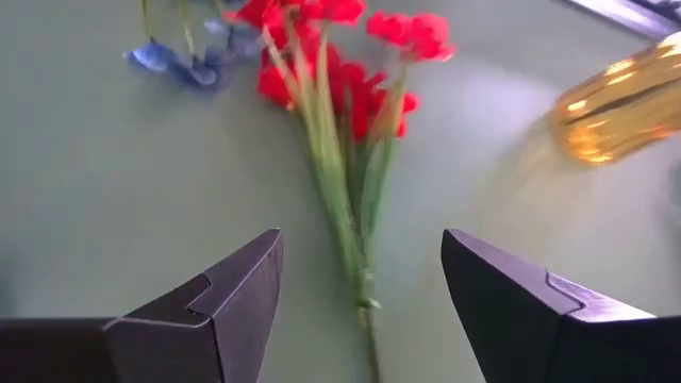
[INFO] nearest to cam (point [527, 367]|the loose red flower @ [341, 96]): point [527, 367]
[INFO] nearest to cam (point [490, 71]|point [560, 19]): point [490, 71]
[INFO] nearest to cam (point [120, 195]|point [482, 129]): point [120, 195]
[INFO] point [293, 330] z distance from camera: 174 millimeters
